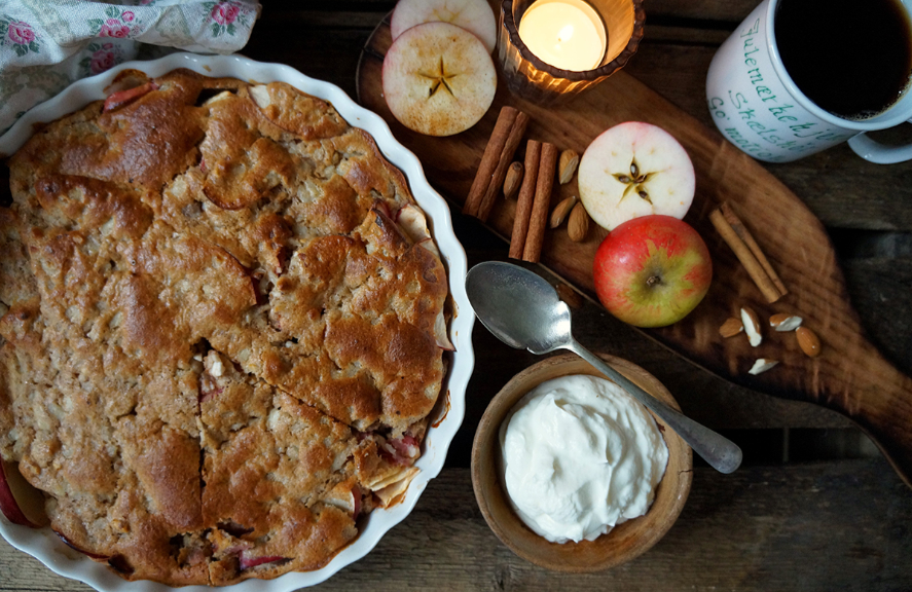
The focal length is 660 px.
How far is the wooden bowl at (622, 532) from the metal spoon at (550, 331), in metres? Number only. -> 0.126
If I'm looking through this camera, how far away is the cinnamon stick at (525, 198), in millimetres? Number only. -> 400
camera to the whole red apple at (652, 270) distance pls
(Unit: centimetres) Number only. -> 37.5
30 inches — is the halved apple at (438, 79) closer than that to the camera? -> yes
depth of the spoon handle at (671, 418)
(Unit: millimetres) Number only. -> 368
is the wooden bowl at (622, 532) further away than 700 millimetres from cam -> no
